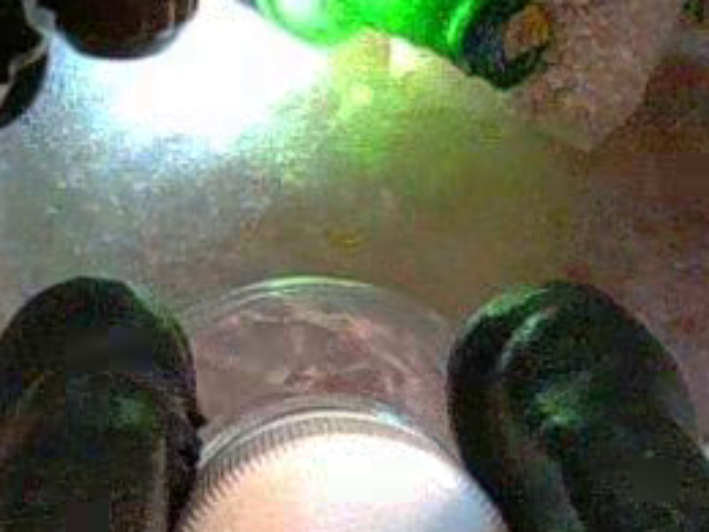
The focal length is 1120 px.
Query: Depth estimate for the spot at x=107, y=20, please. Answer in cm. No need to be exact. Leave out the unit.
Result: 39
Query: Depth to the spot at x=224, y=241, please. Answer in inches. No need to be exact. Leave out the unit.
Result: 13
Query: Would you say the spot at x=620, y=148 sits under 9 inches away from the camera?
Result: no
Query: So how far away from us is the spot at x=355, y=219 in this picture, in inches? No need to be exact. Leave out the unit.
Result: 13
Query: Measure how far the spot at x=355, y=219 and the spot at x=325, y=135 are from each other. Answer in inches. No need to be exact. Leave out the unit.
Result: 2
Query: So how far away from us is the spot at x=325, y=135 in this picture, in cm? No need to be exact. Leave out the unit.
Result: 37
